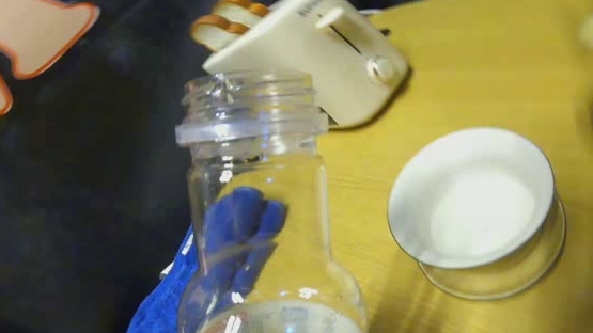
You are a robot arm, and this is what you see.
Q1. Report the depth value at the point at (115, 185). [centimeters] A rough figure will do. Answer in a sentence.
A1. The depth of the point at (115, 185) is 43 centimeters.

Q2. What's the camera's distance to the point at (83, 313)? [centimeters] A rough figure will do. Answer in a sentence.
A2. The point at (83, 313) lies at roughly 39 centimeters from the camera.

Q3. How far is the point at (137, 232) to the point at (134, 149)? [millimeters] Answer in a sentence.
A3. The straight-line distance between the point at (137, 232) and the point at (134, 149) is 134 millimeters.

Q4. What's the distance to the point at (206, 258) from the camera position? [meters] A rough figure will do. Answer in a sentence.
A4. The depth of the point at (206, 258) is 0.09 meters.

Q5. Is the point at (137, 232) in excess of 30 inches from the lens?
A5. No.

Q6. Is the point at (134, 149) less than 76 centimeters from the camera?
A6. Yes.

